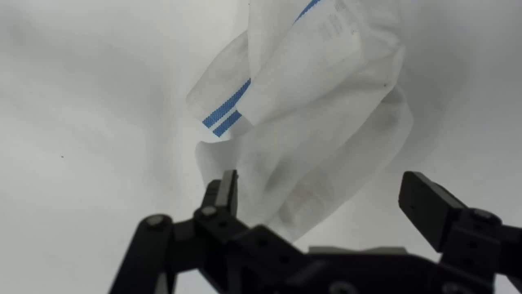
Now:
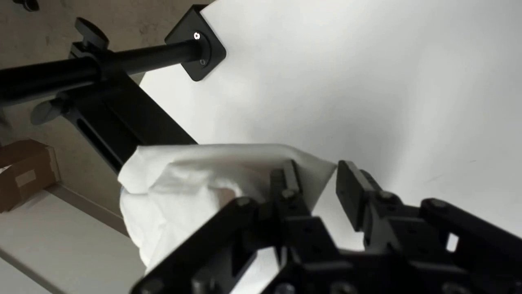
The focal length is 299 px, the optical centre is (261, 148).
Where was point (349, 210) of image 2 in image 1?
on the gripper
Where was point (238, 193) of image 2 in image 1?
moved
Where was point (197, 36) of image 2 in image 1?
out of view
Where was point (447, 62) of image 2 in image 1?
out of view
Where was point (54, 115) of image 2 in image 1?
out of view
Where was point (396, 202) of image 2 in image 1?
on the gripper
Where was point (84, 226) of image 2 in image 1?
out of view
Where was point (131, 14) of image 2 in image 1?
out of view
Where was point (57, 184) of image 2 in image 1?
out of view
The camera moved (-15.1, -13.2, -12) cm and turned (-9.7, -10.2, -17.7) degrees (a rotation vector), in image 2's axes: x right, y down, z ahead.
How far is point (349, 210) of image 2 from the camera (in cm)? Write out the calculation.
In image 1: it moves with the camera, so can't triangulate
Estimated depth ≈ 15.6 cm
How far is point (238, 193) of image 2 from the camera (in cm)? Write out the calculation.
In image 1: it moved, so can't triangulate
Estimated depth ≈ 15.5 cm
